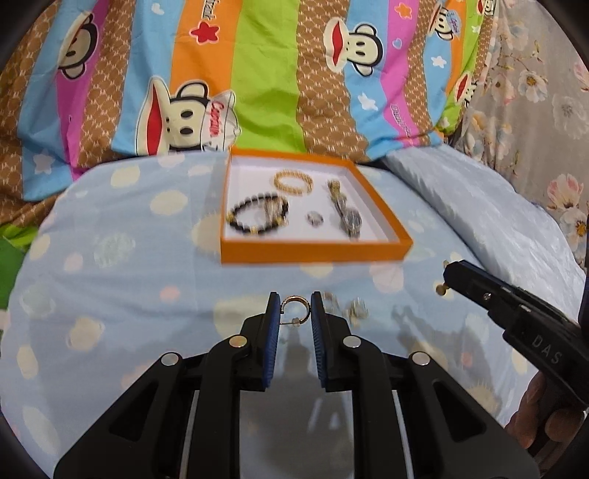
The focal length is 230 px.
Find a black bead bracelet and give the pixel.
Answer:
[254,217]

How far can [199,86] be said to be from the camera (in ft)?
1.143

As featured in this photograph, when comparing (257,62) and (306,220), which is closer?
(306,220)

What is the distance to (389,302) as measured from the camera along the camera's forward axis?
0.671 feet

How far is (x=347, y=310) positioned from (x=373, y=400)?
14.3 centimetres

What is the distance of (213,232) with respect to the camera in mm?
225

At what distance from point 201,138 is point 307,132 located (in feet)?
0.704

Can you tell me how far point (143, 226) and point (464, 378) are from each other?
0.370 m

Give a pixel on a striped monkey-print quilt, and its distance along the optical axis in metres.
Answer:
(258, 74), 0.380 metres

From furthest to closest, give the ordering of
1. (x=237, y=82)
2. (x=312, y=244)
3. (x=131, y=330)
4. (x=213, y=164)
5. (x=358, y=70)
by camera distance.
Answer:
(x=358, y=70)
(x=237, y=82)
(x=213, y=164)
(x=312, y=244)
(x=131, y=330)

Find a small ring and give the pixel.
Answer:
(316, 219)

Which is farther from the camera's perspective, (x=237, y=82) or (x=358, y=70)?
(x=358, y=70)

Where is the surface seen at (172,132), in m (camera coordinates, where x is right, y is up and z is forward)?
(-0.226, 0.197, 0.344)

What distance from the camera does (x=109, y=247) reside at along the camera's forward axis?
0.177 metres

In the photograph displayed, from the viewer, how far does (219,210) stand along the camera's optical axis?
0.252 metres

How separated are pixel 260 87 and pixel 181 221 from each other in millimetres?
339

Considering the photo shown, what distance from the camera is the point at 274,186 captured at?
0.312 meters

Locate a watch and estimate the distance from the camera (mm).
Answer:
[346,216], 268 mm

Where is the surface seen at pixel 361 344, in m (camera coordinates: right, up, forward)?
(0.025, -0.039, 0.075)

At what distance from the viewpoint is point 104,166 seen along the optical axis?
0.275m

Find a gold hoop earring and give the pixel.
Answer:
(293, 302)

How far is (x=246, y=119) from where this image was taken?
0.408m

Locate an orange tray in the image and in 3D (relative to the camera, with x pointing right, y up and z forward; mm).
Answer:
[317, 251], at (21, -12, 210)
